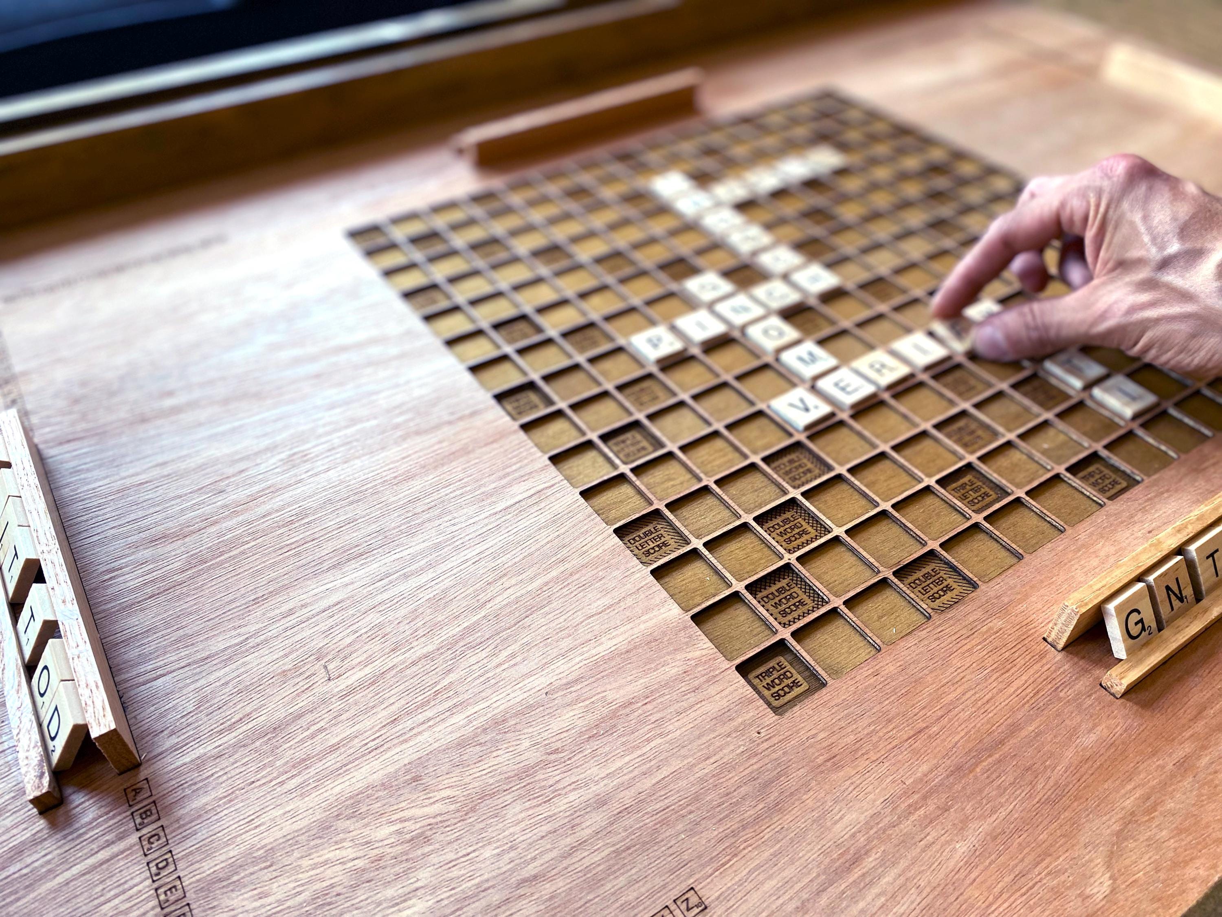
(1) Would you say the surface at (500,314) or the wooden letter tile located at (64,726) is farther from the camera?
Solution: surface at (500,314)
(2) Would you say the surface at (175,514) or the surface at (328,726) is farther from the camera?
Solution: surface at (175,514)
(3) How far is the wooden letter tile located at (64,726) located from the surface at (500,314)? [cm]
Solution: 16.5
